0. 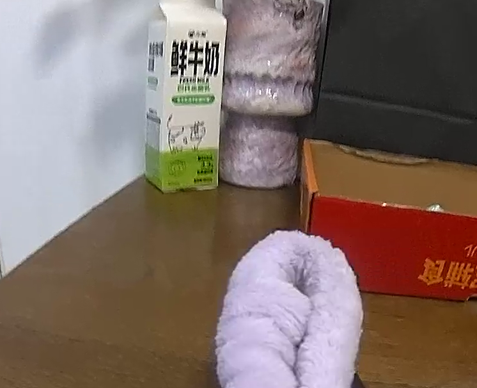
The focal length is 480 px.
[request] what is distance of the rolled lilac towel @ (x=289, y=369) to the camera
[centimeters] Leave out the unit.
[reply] 10.9
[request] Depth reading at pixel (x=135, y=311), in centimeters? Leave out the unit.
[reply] 30.0
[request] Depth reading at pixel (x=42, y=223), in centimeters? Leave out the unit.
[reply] 80.4
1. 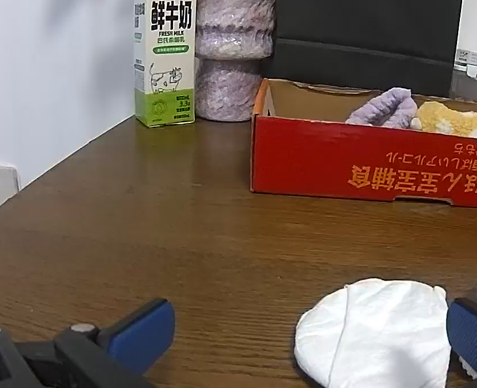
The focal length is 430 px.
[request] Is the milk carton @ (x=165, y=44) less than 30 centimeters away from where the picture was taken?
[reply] Nope.
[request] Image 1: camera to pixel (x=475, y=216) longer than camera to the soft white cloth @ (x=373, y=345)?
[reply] Yep.
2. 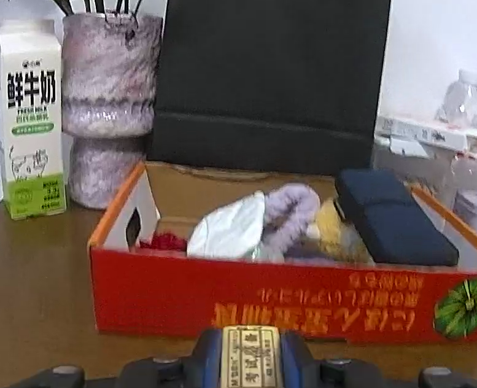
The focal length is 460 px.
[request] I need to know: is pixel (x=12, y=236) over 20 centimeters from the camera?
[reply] Yep.
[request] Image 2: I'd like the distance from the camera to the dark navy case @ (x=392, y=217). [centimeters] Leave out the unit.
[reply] 35.6
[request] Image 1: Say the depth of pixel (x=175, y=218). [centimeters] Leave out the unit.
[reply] 33.8
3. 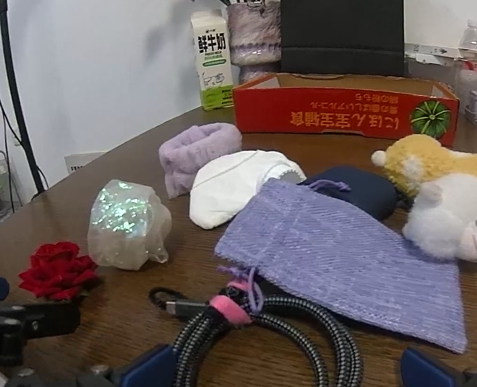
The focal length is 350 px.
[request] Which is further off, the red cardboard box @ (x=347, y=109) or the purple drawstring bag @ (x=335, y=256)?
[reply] red cardboard box
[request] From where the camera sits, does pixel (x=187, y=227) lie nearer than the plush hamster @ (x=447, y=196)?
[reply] Nope.
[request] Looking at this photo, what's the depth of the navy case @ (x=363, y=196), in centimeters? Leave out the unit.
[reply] 24.6
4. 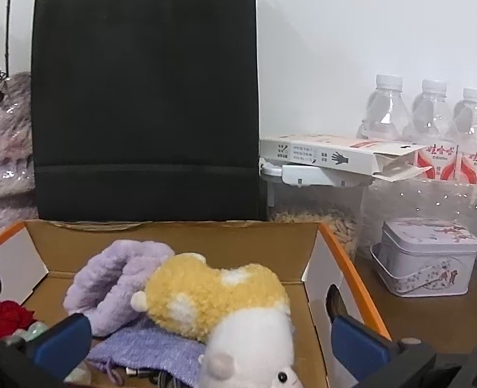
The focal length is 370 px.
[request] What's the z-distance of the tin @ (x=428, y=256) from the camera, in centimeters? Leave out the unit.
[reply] 33.8
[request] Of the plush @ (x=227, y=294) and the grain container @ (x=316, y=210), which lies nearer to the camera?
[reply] plush
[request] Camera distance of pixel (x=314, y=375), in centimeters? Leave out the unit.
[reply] 25.1
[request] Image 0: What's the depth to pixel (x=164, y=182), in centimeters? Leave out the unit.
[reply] 55.1
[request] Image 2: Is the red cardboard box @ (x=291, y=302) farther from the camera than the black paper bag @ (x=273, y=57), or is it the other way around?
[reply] black paper bag
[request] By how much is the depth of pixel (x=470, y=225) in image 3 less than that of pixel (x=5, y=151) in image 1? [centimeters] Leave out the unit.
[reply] 67.2
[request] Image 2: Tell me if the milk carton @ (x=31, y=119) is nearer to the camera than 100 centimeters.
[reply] Yep.
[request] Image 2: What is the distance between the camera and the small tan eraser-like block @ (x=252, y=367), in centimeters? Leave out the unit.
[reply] 12.6
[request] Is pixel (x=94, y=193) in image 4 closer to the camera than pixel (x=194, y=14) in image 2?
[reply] Yep.
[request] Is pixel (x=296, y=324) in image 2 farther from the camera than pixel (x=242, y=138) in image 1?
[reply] Nope.
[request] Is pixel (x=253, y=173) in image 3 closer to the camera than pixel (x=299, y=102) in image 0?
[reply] Yep.
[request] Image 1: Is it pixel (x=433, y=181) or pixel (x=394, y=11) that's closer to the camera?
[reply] pixel (x=433, y=181)
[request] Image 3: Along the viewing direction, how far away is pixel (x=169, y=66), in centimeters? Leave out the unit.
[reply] 96.0
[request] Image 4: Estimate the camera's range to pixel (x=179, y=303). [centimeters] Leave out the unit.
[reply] 23.7
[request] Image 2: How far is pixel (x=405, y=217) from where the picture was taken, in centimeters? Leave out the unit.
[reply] 35.8
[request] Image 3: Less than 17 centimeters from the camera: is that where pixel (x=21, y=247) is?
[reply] Nope.
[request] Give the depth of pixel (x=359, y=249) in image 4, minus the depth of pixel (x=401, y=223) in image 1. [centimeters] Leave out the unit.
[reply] 9.6
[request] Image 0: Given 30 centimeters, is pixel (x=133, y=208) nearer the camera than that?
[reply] Nope.
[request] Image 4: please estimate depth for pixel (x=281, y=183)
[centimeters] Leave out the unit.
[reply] 37.1
